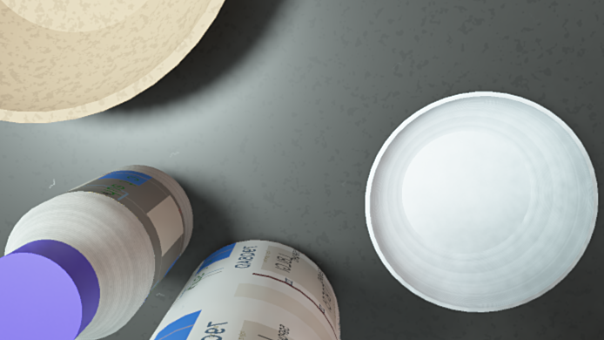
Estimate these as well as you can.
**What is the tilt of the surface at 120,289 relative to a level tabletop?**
62°

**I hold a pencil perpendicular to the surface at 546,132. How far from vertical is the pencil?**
58°

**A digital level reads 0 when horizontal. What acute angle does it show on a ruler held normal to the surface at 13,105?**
22°

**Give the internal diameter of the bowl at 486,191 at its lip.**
3.0 in

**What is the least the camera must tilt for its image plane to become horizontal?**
9°

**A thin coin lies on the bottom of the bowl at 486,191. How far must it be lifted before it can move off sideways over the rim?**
0.8 in

